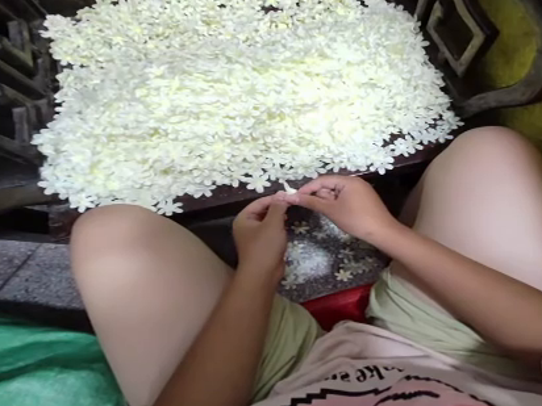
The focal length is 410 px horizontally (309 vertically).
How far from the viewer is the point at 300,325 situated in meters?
0.452

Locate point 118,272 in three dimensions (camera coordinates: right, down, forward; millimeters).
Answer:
(-138, 81, 415)

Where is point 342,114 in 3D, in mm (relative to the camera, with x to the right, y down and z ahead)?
(93, -151, 509)

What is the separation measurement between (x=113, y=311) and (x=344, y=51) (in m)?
0.455

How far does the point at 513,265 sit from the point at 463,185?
0.376ft

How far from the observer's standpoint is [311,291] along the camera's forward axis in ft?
2.842

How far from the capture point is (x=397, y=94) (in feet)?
1.738

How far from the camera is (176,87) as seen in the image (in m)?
0.462

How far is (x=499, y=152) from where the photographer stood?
0.404 m

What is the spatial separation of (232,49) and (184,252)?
336 millimetres

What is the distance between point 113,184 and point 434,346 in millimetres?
436

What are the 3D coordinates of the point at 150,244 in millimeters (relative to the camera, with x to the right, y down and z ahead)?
(-114, 51, 428)

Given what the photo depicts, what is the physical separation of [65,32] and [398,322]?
723 mm

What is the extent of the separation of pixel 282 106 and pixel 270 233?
0.639 ft

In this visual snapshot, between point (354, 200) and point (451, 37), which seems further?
point (451, 37)

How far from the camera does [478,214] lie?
41.4cm

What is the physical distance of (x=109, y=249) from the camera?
1.391 ft

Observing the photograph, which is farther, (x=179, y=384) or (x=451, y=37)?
(x=451, y=37)

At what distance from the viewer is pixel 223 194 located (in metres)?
0.569

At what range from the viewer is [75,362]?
1.893 ft
